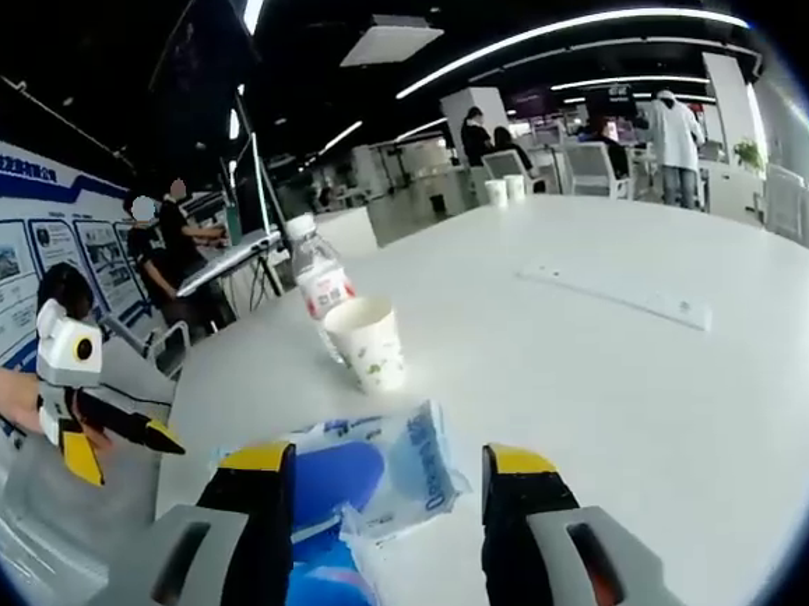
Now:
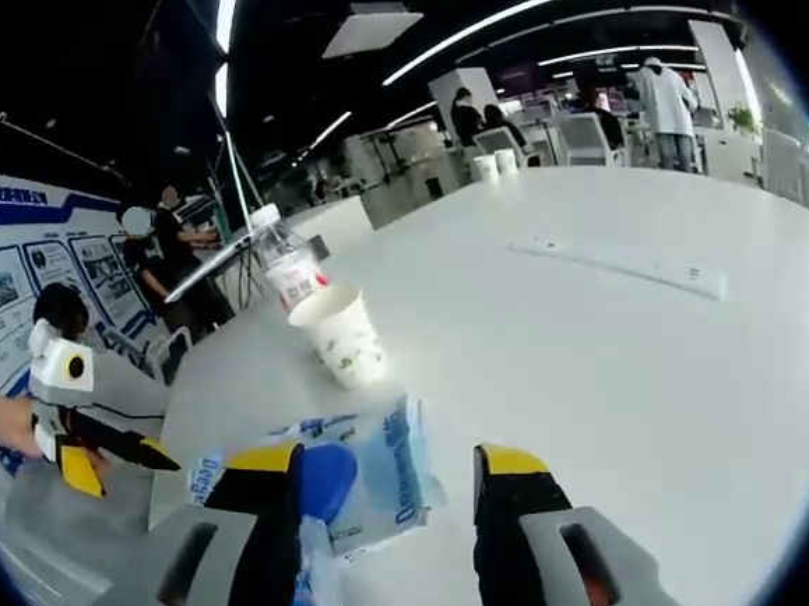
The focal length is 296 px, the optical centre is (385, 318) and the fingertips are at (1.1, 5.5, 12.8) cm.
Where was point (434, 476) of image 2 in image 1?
[458, 470]
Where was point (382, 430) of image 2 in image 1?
[406, 431]
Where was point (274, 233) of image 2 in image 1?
[318, 244]
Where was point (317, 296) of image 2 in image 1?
[349, 306]
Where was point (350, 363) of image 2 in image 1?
[377, 370]
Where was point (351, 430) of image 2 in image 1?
[377, 430]
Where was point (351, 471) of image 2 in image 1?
[378, 466]
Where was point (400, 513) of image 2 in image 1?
[429, 501]
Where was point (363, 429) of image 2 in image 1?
[389, 429]
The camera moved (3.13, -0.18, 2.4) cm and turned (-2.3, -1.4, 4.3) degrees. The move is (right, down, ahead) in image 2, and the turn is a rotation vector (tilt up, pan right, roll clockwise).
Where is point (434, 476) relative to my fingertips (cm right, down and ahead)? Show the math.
In image 1: (458, 470)
Lens distortion: too large to triangulate
Depth ≈ 14.8 cm
Right of the camera ≈ 2.8 cm
Down from the camera ≈ 8.9 cm
Offset = (right, down, depth) − fingertips = (2.8, 8.9, 14.8) − (1.1, 5.5, 12.8) = (1.7, 3.4, 2.0) cm
Between the fingers? no
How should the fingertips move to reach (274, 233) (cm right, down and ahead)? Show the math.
In image 1: (318, 244)
Lens distortion: too large to triangulate
Depth ≈ 27.5 cm
Right of the camera ≈ -11.2 cm
Down from the camera ≈ -8.5 cm
Offset = (right, down, depth) − fingertips = (-11.2, -8.5, 27.5) − (1.1, 5.5, 12.8) = (-12.3, -14.0, 14.7) cm
Between the fingers? no
